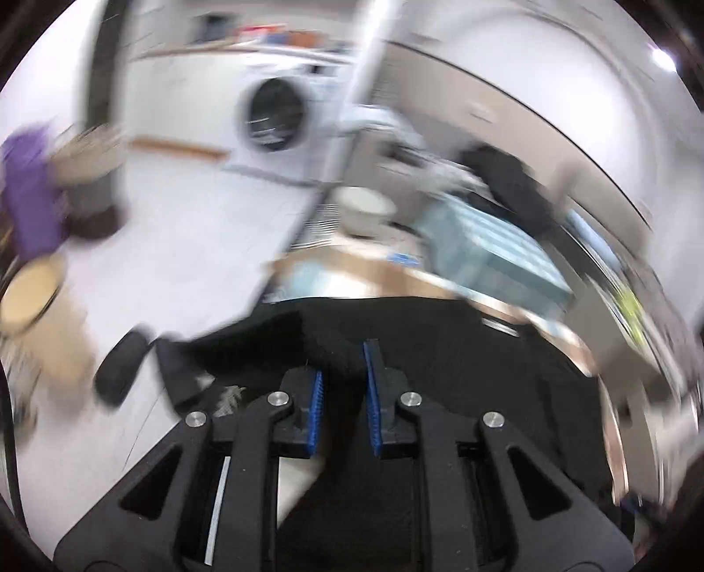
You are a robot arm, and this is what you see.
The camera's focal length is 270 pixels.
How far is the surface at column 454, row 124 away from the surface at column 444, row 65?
0.58 m

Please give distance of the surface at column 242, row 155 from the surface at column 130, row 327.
1.72 m

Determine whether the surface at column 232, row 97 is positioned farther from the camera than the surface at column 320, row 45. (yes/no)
Yes

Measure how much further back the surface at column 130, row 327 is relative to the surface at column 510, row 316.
0.33 m

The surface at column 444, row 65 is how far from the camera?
1.72 m

